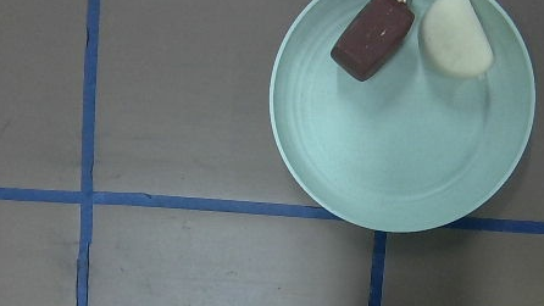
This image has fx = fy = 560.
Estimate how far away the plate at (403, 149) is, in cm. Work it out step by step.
Actual span ≈ 20.0 cm
Edge pixels: (270, 98), (534, 98)
Span in the image = 534 − 270 = 264 px
Distance = focal length × actual span ÷ span in the image = 560 × 20.0 ÷ 264 = 42.4 cm
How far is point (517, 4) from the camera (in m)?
0.44
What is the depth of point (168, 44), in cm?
45.2
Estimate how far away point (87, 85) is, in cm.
45.7
